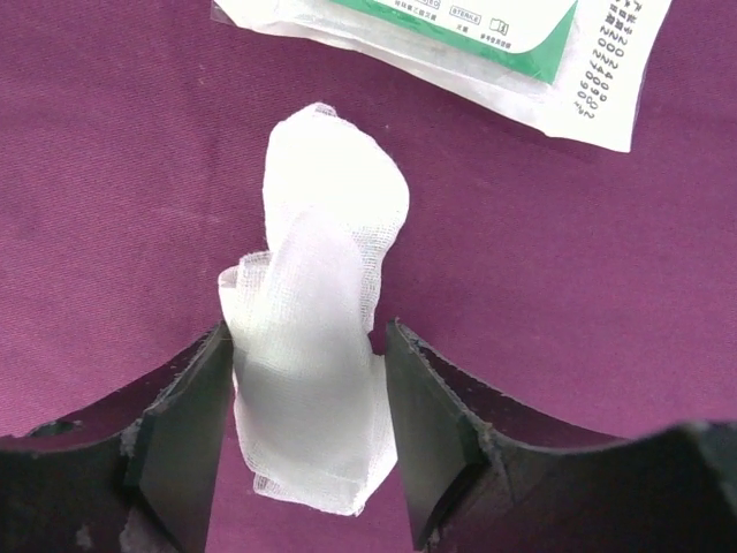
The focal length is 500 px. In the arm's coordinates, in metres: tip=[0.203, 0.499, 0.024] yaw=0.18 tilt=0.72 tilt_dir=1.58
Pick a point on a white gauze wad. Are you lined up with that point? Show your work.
White gauze wad: at (299, 288)
Where the gripper would land, going straight down: (307, 334)
Gap right in the image ≈ -0.005 m
Gap up in the image ≈ 0.018 m
Image right, in the arm's axes = (cos(yaw), sin(yaw)) = (cos(0.18), sin(0.18)) = (0.984, 0.179)
Image up, in the arm's axes = (-sin(yaw), cos(yaw)) = (-0.179, 0.984)
Move = gap right × image right + gap up × image up = -0.005 × (0.984, 0.179) + 0.018 × (-0.179, 0.984) = (-0.008, 0.017) m
Target = tip + move = (0.203, 0.499) + (-0.008, 0.017) = (0.195, 0.516) m
Length of the move = √((-0.008)² + 0.017²) = 0.019 m
Lined up (within 0.02 m)? 0.019 < 0.02, so yes
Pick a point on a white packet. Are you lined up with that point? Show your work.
White packet: at (540, 58)
Where the gripper would land, going straight down: (307, 334)
Gap right in the image ≈ 0.067 m
Gap up in the image ≈ 0.080 m
Image right, in the arm's axes = (cos(yaw), sin(yaw)) = (cos(0.18), sin(0.18)) = (0.984, 0.179)
Image up, in the arm's axes = (-sin(yaw), cos(yaw)) = (-0.179, 0.984)
Move = gap right × image right + gap up × image up = 0.067 × (0.984, 0.179) + 0.080 × (-0.179, 0.984) = (0.052, 0.091) m
Target = tip + move = (0.203, 0.499) + (0.052, 0.091) = (0.255, 0.590) m
Length of the move = √(0.052² + 0.091²) = 0.105 m
Lined up (within 0.02 m)? 0.105 ≥ 0.02, so no
